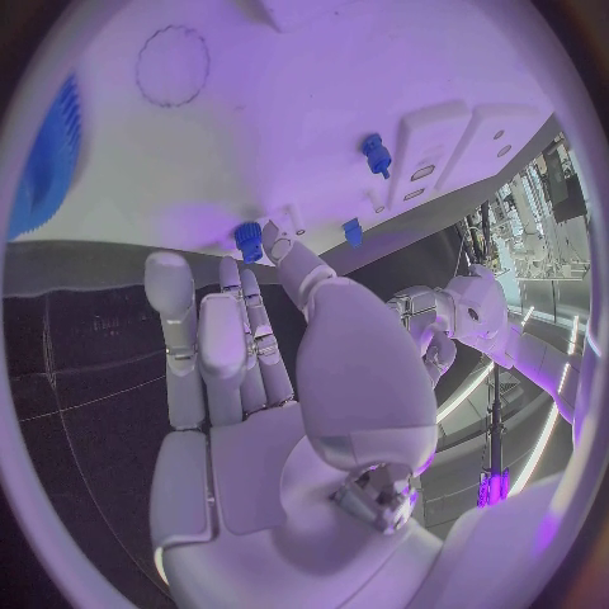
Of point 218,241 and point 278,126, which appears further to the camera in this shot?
point 218,241

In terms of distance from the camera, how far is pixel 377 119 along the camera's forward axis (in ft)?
0.22

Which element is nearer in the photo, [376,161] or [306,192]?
[376,161]

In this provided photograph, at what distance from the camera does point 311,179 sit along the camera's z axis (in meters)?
0.10

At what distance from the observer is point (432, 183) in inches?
5.18

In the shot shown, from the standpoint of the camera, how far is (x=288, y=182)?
9.9 cm

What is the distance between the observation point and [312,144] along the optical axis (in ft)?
0.25

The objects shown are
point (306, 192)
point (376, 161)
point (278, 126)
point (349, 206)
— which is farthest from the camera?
point (349, 206)

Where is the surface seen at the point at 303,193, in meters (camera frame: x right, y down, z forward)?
(0.003, -0.064, 0.116)

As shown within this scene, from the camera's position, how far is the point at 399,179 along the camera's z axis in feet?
0.38

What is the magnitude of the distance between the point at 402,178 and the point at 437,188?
0.09 m

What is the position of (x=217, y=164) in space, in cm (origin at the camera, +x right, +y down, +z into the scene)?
(-3.9, -5.3, 6.7)

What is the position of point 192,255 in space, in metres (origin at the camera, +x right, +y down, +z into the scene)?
(-0.092, -0.033, 0.129)

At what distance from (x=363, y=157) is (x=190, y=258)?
0.493ft

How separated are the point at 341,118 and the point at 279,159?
3.7cm

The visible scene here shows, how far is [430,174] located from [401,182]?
36mm

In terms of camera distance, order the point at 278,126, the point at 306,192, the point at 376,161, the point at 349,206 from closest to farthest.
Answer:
the point at 278,126 → the point at 376,161 → the point at 306,192 → the point at 349,206

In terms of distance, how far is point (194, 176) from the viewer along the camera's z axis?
0.217 feet

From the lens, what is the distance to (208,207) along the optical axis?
90 mm

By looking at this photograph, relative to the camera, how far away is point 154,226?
78mm

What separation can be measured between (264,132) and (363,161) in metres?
0.07

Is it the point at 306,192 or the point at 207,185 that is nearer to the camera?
the point at 207,185

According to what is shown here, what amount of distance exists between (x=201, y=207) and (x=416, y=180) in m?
0.18
